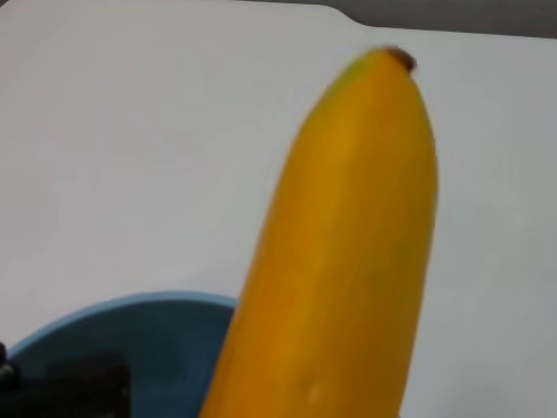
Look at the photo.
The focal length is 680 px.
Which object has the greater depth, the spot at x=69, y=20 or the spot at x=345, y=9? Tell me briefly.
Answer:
the spot at x=69, y=20
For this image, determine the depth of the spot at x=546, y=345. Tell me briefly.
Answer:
Around 30.6 cm.
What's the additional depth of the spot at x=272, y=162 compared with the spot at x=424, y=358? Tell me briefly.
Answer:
Something like 12.8 cm.
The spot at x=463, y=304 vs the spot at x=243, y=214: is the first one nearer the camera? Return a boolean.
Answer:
true
